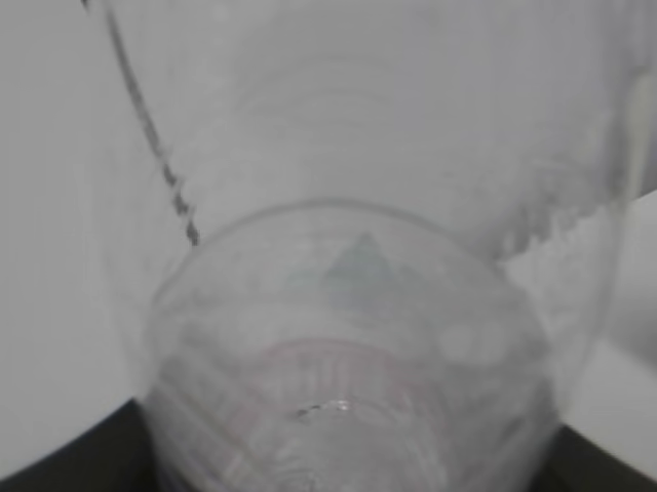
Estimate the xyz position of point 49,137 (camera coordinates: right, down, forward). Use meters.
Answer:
(-0.180, -0.059, 0.329)

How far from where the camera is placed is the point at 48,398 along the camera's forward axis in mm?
326

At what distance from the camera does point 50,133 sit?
329 millimetres

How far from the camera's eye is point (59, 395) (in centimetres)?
32.8

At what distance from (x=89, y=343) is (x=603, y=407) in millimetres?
316

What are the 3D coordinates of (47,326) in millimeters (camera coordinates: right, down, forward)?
(-175, 61, 318)

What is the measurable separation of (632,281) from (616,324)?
0.166 ft

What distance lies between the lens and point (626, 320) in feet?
1.13

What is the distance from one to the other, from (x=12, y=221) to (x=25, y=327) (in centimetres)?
6.6

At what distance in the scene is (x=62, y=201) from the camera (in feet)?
1.08

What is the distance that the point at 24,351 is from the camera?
12.36 inches

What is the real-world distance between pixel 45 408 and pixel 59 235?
11.1 centimetres

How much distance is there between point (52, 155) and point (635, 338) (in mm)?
393

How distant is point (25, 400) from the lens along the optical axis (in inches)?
12.57

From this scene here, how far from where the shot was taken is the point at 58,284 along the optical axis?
12.66 inches

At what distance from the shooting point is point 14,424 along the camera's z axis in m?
0.32

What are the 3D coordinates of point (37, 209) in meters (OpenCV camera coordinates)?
(-0.184, -0.012, 0.322)

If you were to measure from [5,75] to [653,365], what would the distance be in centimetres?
44.4
